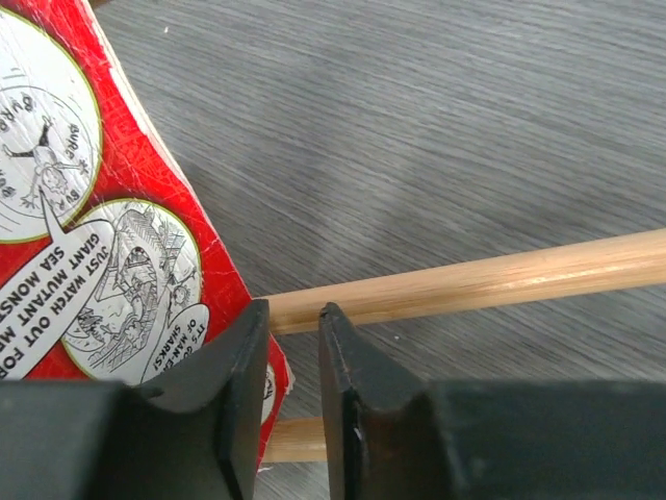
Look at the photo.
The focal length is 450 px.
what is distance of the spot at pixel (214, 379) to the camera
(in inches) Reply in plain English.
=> From the lens, the spot at pixel (214, 379) is about 3 in away.
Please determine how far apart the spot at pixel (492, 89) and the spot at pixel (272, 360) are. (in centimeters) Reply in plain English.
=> A string stretched from the spot at pixel (492, 89) to the spot at pixel (272, 360) would measure 14 cm.
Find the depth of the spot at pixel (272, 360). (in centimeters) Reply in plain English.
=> Along the camera's viewing axis, the spot at pixel (272, 360) is 15 cm out.
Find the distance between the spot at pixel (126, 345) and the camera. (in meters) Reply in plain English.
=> The distance between the lens and the spot at pixel (126, 345) is 0.10 m.
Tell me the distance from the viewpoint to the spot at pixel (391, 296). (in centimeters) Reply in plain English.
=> The spot at pixel (391, 296) lies at roughly 15 cm from the camera.
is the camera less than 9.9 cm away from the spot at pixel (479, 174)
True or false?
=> False.
